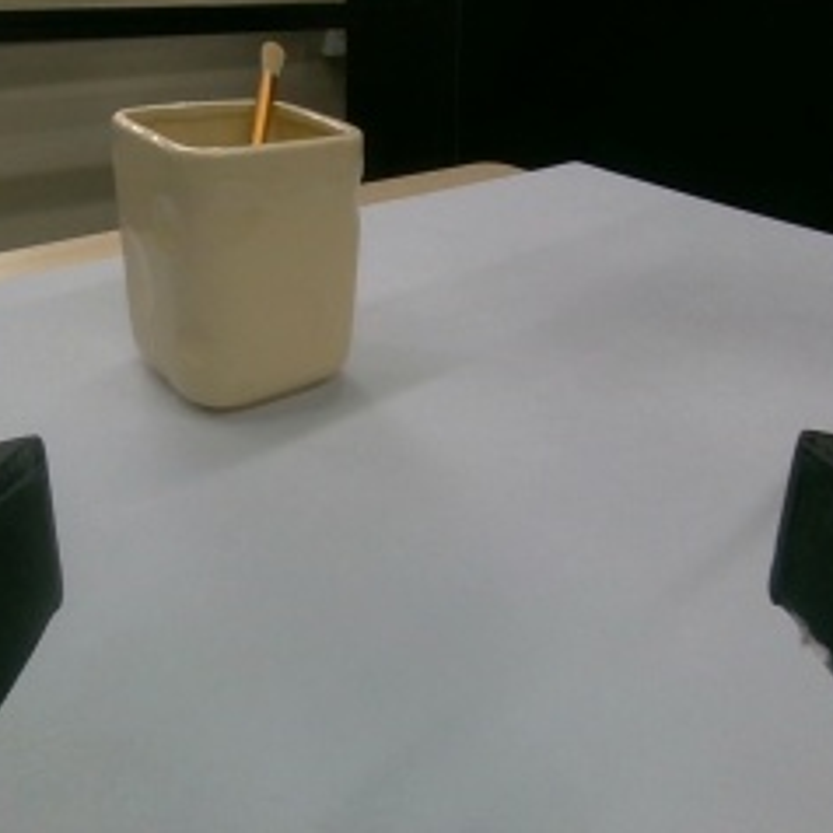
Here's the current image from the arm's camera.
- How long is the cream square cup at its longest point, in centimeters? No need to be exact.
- 14 cm
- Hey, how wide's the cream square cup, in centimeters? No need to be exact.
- 10 cm
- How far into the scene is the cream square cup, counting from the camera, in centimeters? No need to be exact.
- 27 cm
